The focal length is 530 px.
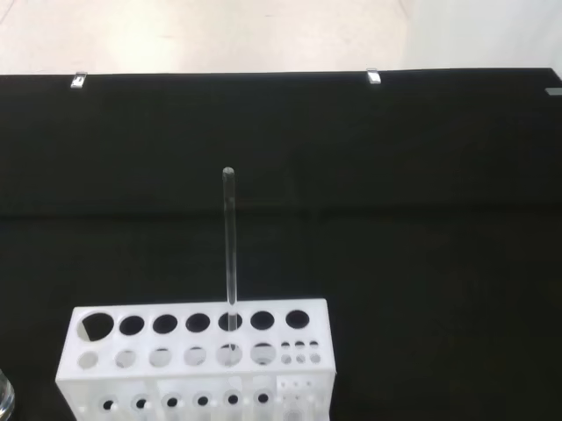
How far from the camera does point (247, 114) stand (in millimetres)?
850

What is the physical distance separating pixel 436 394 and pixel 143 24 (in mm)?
2465

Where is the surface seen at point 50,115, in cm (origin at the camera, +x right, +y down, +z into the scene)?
(-35.9, -14.8, 83.4)

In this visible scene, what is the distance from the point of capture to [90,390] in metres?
0.457

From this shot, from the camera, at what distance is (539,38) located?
1030 millimetres

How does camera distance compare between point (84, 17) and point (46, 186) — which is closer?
point (46, 186)

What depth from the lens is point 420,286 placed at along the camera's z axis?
2.033 feet

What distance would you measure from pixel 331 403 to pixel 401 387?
0.073 metres

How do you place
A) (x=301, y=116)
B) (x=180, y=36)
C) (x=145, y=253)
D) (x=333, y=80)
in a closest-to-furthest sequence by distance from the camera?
(x=145, y=253) → (x=301, y=116) → (x=333, y=80) → (x=180, y=36)

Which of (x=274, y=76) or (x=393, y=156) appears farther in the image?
(x=274, y=76)

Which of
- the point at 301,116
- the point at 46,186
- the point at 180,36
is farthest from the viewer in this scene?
the point at 180,36

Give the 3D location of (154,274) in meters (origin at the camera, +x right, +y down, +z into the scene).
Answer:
(-0.149, 0.073, 0.621)

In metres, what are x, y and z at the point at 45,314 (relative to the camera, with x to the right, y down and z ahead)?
(-0.255, 0.111, 0.579)

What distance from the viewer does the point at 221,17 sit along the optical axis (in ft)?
8.764

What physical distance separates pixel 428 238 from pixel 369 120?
0.253 m

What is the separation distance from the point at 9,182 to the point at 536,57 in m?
0.946

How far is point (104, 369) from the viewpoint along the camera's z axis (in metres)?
0.441

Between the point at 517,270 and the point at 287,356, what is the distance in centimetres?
33.4

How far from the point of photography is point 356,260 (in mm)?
644

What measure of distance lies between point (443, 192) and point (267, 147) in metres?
0.258

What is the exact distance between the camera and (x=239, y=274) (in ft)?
2.048

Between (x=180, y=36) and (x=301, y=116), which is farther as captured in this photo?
(x=180, y=36)

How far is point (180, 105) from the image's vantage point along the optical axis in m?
0.863
